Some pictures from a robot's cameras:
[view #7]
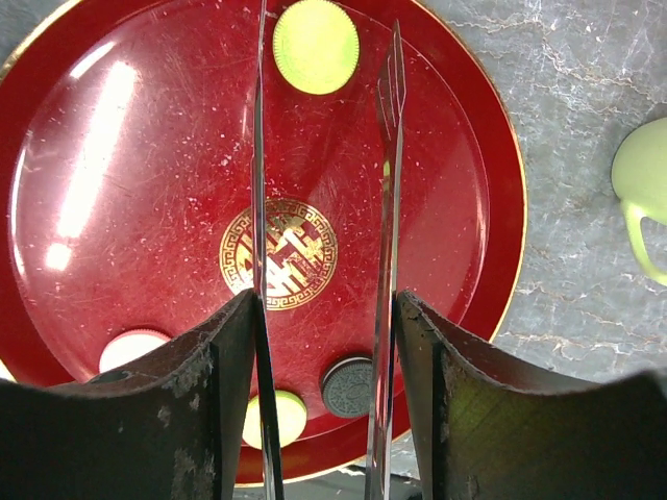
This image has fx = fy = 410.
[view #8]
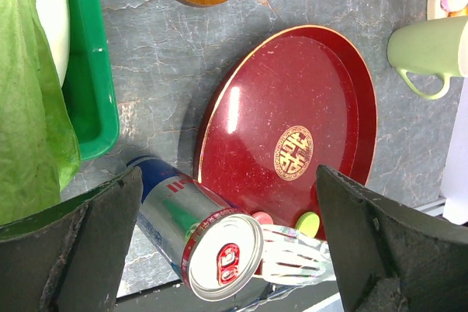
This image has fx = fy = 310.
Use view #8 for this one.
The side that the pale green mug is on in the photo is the right.
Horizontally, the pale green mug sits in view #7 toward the right.
